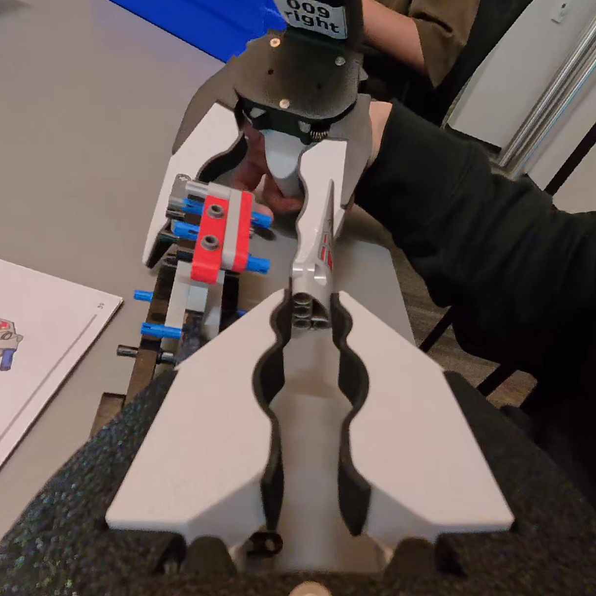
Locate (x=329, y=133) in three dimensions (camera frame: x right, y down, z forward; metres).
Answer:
(0.018, -0.091, 0.234)

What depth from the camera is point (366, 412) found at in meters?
0.082

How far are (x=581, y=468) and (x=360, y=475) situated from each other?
0.803 feet

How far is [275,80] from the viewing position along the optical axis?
24.3 centimetres

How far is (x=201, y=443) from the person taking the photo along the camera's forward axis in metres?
0.075

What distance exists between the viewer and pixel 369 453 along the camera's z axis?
7.2 centimetres

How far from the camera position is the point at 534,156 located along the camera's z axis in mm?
3513

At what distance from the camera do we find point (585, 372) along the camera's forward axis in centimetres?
26.2

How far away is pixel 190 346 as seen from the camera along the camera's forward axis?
15.8 cm

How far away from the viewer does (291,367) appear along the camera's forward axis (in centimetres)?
22.1

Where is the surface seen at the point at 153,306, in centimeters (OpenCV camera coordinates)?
(-6.6, 0.5, 18.3)

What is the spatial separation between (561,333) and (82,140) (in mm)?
407

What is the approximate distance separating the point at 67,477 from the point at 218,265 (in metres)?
0.071

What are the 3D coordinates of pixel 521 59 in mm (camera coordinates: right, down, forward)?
(1856, -1950, 3434)

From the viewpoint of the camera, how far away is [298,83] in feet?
0.790
